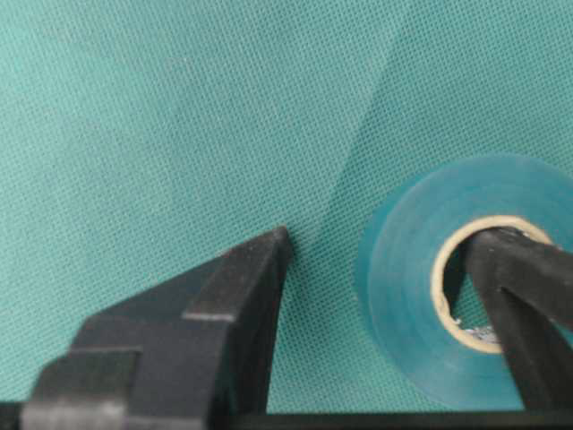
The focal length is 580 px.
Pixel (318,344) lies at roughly 17.0 centimetres from the camera.
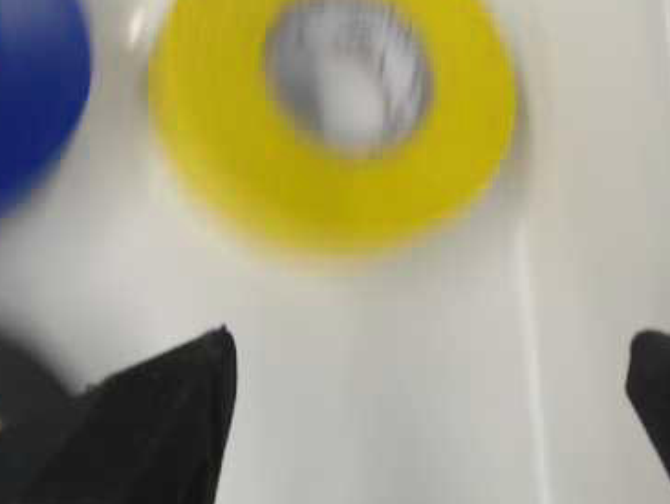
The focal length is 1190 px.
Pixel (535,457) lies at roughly 25.5 centimetres from the camera.
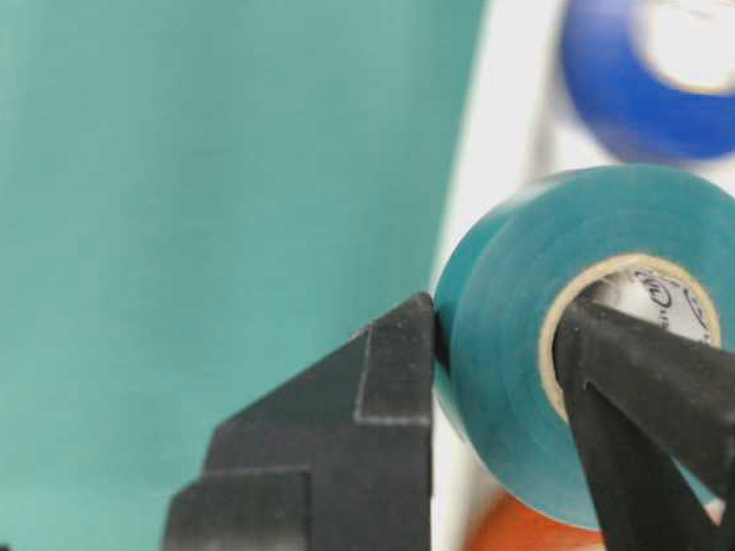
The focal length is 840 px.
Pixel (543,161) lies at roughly 23.9 centimetres from the camera.
